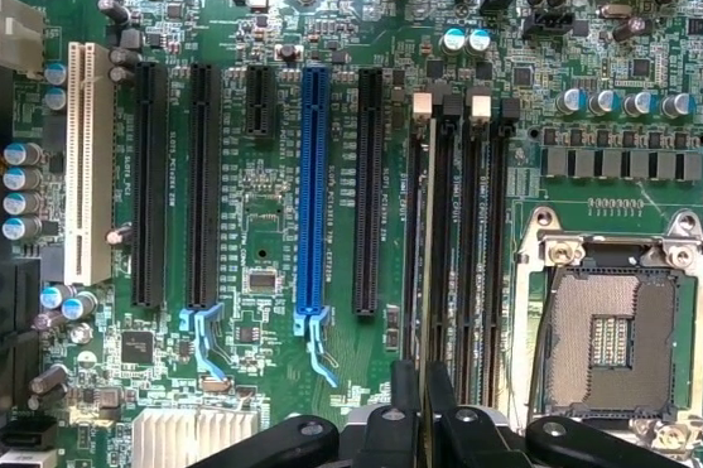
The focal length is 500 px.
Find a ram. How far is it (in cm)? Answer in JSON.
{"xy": [420, 260], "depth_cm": 19.0}
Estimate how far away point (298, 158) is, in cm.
19.0
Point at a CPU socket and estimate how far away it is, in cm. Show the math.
Pixel: (615, 337)
Opposite edges: (604, 416), (608, 267)
Size in the image = √((608 − 604)² + (416 − 267)²) = 149 px
Real size ≈ 5.8 cm
Depth = focal length × real size / size in the image = 500 × 5.8 / 149 = 19.5 cm
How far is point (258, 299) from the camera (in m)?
0.191
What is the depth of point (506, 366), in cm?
19.1
